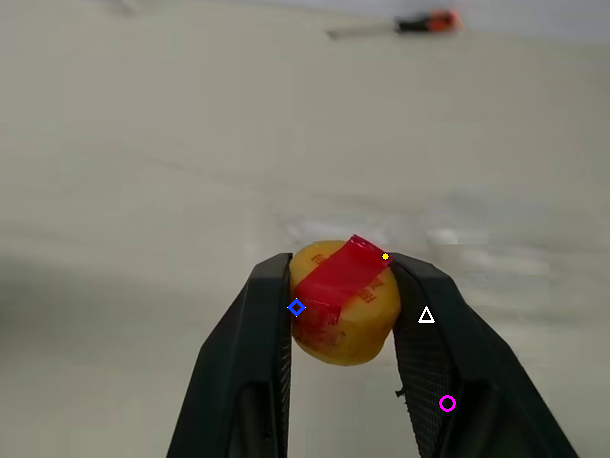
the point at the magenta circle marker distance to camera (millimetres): 62
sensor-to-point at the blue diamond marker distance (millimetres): 81
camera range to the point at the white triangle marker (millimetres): 70
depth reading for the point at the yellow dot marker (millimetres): 88
